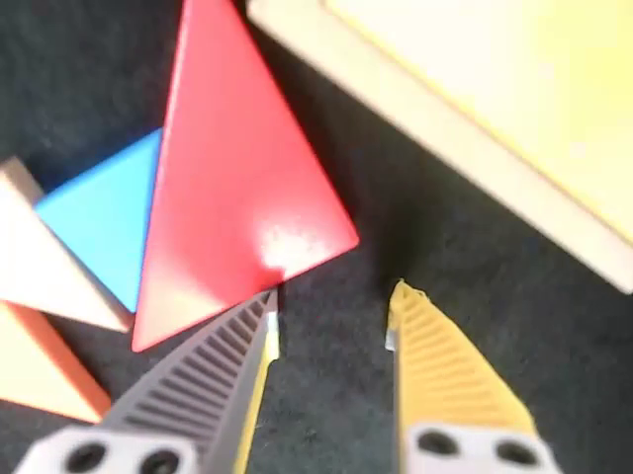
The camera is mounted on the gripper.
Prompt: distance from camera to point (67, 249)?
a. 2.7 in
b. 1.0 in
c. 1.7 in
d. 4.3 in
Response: d. 4.3 in

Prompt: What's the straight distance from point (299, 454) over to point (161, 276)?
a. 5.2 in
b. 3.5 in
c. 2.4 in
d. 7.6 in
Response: b. 3.5 in

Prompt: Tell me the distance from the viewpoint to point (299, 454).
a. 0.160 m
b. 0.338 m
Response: a. 0.160 m

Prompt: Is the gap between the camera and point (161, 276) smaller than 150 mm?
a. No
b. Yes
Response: b. Yes

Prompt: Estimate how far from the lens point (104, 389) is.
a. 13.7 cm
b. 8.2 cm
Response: a. 13.7 cm

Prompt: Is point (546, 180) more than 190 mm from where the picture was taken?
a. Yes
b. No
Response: b. No

